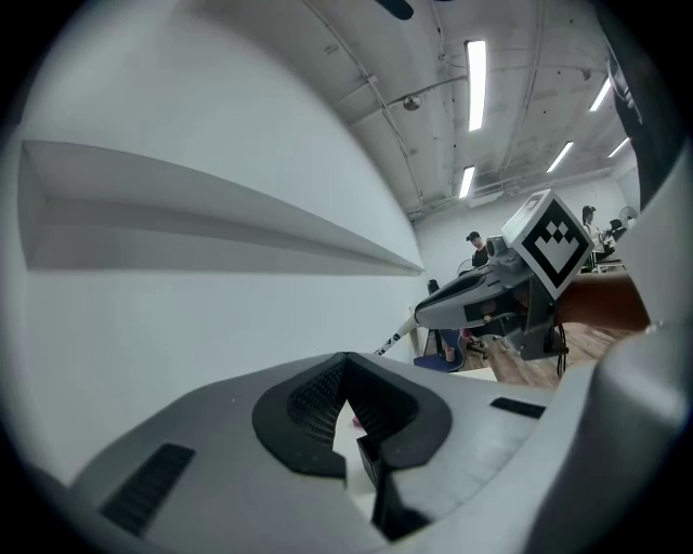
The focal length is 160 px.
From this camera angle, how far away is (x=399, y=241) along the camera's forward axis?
5.341ft

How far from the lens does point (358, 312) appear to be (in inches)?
35.47

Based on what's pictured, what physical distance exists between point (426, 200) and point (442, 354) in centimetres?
357.3

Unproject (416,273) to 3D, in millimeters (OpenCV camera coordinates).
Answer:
(1489, -32, 3280)

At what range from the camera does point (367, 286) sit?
42.95 inches

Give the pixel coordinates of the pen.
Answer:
(396, 339)

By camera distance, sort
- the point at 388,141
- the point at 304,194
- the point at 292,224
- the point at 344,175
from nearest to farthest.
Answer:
the point at 304,194 → the point at 292,224 → the point at 344,175 → the point at 388,141

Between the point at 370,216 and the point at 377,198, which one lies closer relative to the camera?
the point at 370,216

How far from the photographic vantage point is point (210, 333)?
0.301 m

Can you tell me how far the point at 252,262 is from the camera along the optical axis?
445mm

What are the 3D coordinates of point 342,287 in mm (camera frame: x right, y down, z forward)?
(-14, 64, 822)

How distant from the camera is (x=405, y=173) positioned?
2.548m

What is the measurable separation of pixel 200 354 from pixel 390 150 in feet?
9.333

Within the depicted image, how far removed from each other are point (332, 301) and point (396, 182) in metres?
2.918

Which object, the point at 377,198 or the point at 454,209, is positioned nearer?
the point at 377,198

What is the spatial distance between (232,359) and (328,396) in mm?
382

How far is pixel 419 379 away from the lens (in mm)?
72

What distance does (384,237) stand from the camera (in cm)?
116.3
